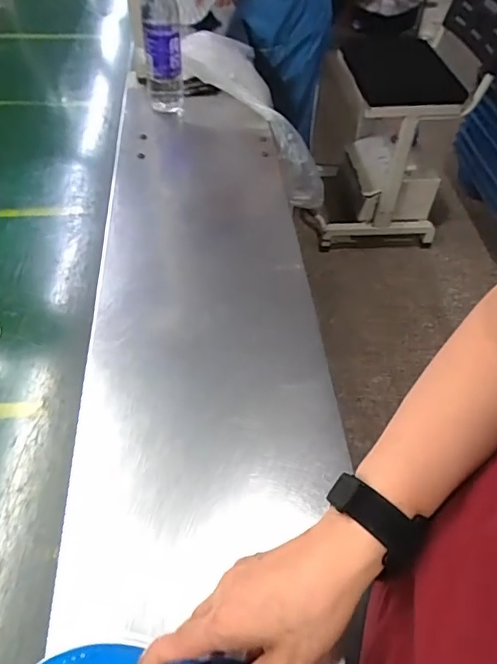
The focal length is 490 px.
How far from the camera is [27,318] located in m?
0.609

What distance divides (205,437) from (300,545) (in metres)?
0.216

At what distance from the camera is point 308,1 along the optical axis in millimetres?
1074

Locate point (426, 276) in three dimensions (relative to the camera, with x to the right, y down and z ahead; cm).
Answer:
(60.3, -18.8, 164.2)

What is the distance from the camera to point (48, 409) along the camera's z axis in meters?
0.526

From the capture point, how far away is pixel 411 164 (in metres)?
1.521

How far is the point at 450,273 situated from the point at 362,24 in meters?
1.528

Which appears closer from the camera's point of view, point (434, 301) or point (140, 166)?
point (140, 166)

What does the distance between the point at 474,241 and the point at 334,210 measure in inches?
21.27

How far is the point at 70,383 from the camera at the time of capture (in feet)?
1.808

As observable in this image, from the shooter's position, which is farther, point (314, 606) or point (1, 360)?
point (1, 360)

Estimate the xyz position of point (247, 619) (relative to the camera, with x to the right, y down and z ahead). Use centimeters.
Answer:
(0.0, 15.9, 27.4)

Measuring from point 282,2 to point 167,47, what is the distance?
408 millimetres

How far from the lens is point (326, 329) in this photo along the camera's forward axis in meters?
1.477

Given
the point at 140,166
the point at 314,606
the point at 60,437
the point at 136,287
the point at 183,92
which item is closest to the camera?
the point at 314,606

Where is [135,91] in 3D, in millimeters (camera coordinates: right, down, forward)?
(-210, -445, 901)

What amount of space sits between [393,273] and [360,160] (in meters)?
0.400

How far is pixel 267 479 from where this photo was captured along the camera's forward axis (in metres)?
0.475

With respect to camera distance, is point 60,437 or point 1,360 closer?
point 60,437

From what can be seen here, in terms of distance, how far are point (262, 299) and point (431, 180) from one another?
1224 millimetres

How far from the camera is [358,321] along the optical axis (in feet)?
4.983

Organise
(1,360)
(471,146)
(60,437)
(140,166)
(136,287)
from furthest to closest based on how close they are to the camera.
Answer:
1. (471,146)
2. (140,166)
3. (136,287)
4. (1,360)
5. (60,437)

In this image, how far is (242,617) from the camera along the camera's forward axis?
0.901ft
